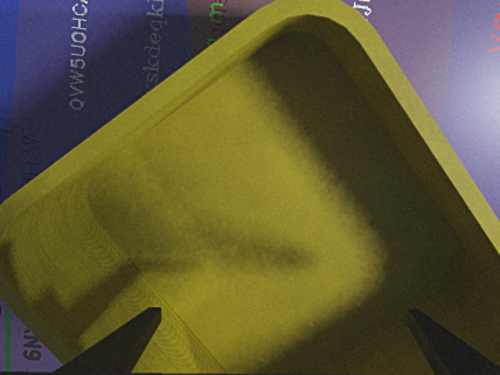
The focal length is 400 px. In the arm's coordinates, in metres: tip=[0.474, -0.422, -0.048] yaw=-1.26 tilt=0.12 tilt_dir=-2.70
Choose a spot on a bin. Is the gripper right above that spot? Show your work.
Bin: pixel (271, 219)
Going straight down, the gripper lands at: (282, 259)
Error right in the image ≈ -0.006 m
Error up in the image ≈ 0.019 m
Image right, in the arm's axes = (cos(yaw), sin(yaw)) = (cos(-1.26), sin(-1.26)) = (0.306, -0.952)
Image up, in the arm's axes = (-sin(yaw), cos(yaw)) = (0.952, 0.306)
Move = error right × image right + error up × image up = -0.006 × (0.306, -0.952) + 0.019 × (0.952, 0.306) = (0.016, 0.012) m
Goal = tip + move = (0.474, -0.422) + (0.016, 0.012) = (0.490, -0.410) m
Distance to move = √(0.016² + 0.012²) = 0.02000 m
Lined up (within 0.02 m)? 0.02000 ≥ 0.02, so no
